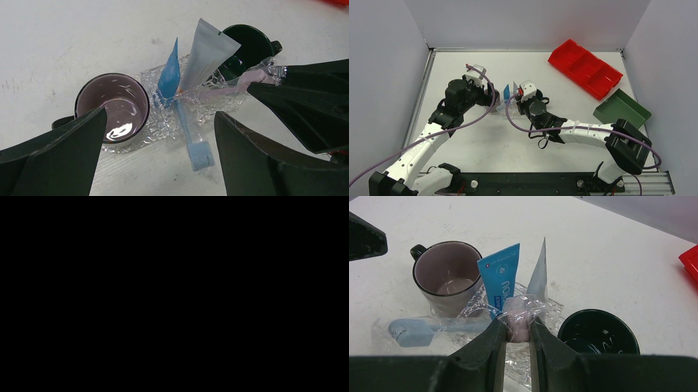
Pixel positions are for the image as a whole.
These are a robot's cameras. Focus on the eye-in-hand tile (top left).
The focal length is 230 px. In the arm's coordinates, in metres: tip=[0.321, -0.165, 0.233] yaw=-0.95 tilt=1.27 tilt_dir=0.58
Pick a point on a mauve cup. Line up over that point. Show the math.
Mauve cup: pixel (113, 106)
Spot straight below the gripper: (145, 152)
Offset right in the picture ≈ -0.055 m
Offset up in the picture ≈ 0.068 m
Picture right, in the arm's axes = (cos(yaw), sin(yaw)) = (cos(-0.95), sin(-0.95)) = (0.582, -0.813)
Picture up, in the arm's axes = (-sin(yaw), cos(yaw)) = (0.813, 0.582)
Move = offset right · picture right + offset up · picture up = -0.055 · (0.582, -0.813) + 0.068 · (0.813, 0.582) = (0.023, 0.084) m
Target = tip + move = (0.321, -0.165) + (0.023, 0.084) = (0.344, -0.081) m
Distance to move = √(0.023² + 0.084²) = 0.087 m
Lined up before the move (within 0.02 m)? 0.087 ≥ 0.02, so no
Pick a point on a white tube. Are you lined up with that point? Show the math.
White tube: pixel (206, 55)
Spot straight below the gripper: (145, 152)
Offset right in the picture ≈ 0.058 m
Offset up in the picture ≈ 0.094 m
Picture right, in the arm's axes = (cos(yaw), sin(yaw)) = (cos(-0.95), sin(-0.95)) = (0.582, -0.813)
Picture up, in the arm's axes = (-sin(yaw), cos(yaw)) = (0.813, 0.582)
Move = offset right · picture right + offset up · picture up = 0.058 · (0.582, -0.813) + 0.094 · (0.813, 0.582) = (0.110, 0.008) m
Target = tip + move = (0.321, -0.165) + (0.110, 0.008) = (0.431, -0.157) m
Distance to move = √(0.110² + 0.008²) = 0.110 m
Lined up (within 0.02 m)? 0.110 ≥ 0.02, so no
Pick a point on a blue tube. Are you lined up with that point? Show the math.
Blue tube: pixel (170, 71)
Spot straight below the gripper: (145, 152)
Offset right in the picture ≈ 0.018 m
Offset up in the picture ≈ 0.075 m
Picture right, in the arm's axes = (cos(yaw), sin(yaw)) = (cos(-0.95), sin(-0.95)) = (0.582, -0.813)
Picture up, in the arm's axes = (-sin(yaw), cos(yaw)) = (0.813, 0.582)
Move = offset right · picture right + offset up · picture up = 0.018 · (0.582, -0.813) + 0.075 · (0.813, 0.582) = (0.071, 0.029) m
Target = tip + move = (0.321, -0.165) + (0.071, 0.029) = (0.392, -0.136) m
Distance to move = √(0.071² + 0.029²) = 0.077 m
Lined up (within 0.02 m)? 0.077 ≥ 0.02, so no
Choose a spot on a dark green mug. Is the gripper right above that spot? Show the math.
Dark green mug: pixel (245, 52)
Spot straight below the gripper: (145, 152)
Offset right in the picture ≈ 0.157 m
Offset up in the picture ≈ 0.166 m
Picture right, in the arm's axes = (cos(yaw), sin(yaw)) = (cos(-0.95), sin(-0.95)) = (0.582, -0.813)
Picture up, in the arm's axes = (-sin(yaw), cos(yaw)) = (0.813, 0.582)
Move = offset right · picture right + offset up · picture up = 0.157 · (0.582, -0.813) + 0.166 · (0.813, 0.582) = (0.226, -0.031) m
Target = tip + move = (0.321, -0.165) + (0.226, -0.031) = (0.547, -0.196) m
Distance to move = √(0.226² + (-0.031)²) = 0.228 m
Lined up (within 0.02 m)? 0.228 ≥ 0.02, so no
